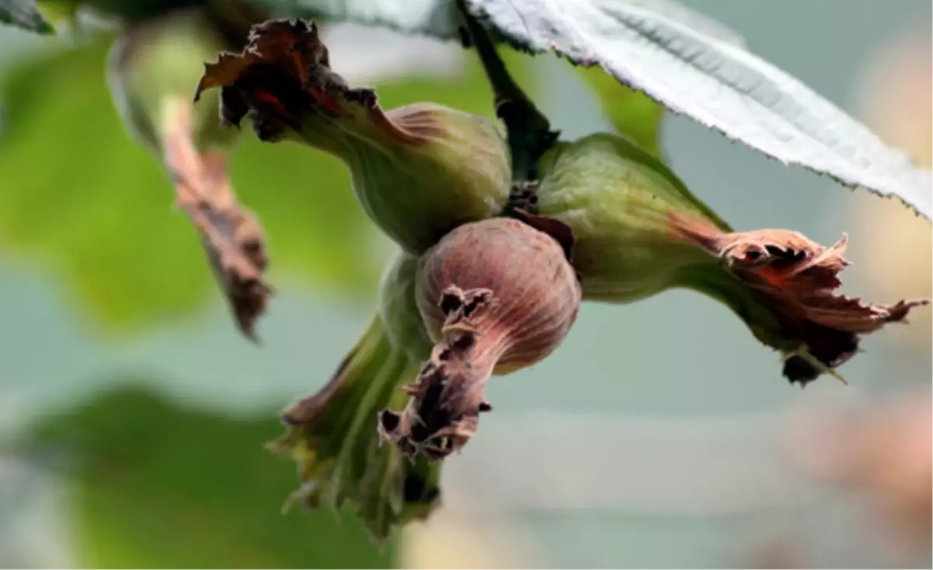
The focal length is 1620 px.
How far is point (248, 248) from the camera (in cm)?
21.5
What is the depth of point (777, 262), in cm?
17.5
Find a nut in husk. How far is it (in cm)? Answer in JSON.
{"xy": [703, 255], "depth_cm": 18.3}
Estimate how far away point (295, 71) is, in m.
0.169
